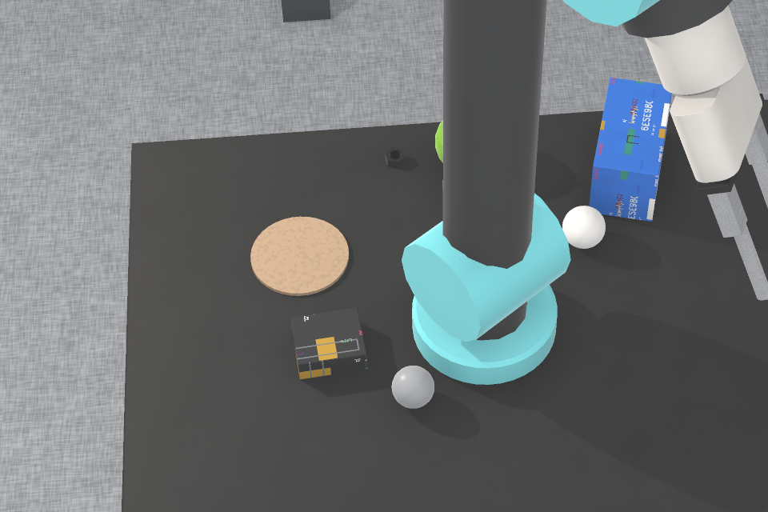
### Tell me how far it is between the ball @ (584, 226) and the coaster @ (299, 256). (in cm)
28 centimetres

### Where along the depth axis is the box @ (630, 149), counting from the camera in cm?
175 centimetres

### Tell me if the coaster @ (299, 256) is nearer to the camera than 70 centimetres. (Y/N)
N

